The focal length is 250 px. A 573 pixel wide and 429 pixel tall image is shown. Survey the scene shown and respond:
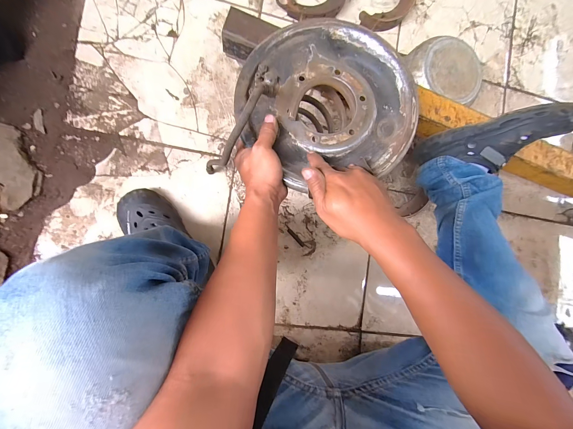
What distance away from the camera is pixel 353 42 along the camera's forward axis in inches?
15.56

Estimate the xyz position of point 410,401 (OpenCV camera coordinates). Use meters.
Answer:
(0.167, 0.252, 0.340)

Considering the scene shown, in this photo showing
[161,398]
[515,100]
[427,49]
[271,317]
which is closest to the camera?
[161,398]

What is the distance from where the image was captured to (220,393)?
200 millimetres

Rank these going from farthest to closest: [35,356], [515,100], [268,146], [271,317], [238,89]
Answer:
[515,100]
[238,89]
[268,146]
[271,317]
[35,356]

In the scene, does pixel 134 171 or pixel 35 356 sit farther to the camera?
pixel 134 171

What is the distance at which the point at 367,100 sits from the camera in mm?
388

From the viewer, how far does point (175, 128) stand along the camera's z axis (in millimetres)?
624

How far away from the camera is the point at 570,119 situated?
44.2 cm

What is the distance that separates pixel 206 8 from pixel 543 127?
78.0cm

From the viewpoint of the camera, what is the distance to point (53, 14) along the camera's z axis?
0.56 metres

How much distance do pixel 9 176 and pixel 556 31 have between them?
159.3 centimetres

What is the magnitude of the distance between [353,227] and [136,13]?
0.74 meters

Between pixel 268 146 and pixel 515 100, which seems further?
pixel 515 100

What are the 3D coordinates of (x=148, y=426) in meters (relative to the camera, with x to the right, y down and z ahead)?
(-0.097, 0.148, 0.177)

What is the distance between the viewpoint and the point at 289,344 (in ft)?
1.15

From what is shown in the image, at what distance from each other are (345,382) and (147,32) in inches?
33.08

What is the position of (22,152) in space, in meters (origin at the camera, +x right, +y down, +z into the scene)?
(-0.576, -0.136, 0.553)

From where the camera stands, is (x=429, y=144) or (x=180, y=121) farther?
(x=180, y=121)

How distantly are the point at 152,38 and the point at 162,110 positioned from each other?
17.6cm

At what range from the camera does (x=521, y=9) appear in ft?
2.65

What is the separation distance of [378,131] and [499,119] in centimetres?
28.6

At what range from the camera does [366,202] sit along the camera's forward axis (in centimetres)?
27.4
